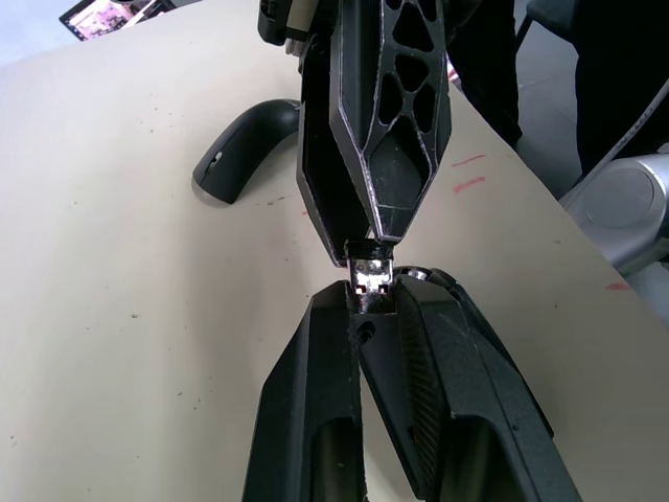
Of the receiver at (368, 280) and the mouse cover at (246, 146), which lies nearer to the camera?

The receiver.

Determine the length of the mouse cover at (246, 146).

0.098 m.

